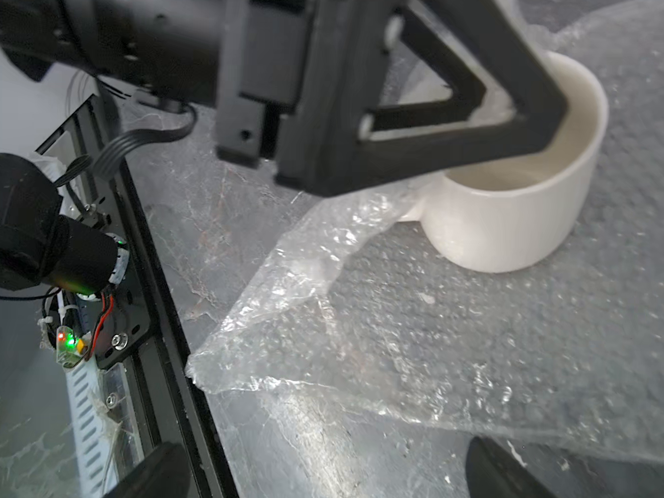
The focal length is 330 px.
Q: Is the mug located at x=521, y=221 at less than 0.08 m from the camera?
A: No
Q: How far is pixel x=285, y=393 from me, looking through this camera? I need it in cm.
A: 24.7 cm
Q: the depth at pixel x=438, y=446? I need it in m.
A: 0.200 m
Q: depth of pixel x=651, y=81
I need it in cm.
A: 23.5 cm
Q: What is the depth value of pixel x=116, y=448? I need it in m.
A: 0.277 m
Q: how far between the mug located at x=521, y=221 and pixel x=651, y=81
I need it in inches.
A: 6.5 in
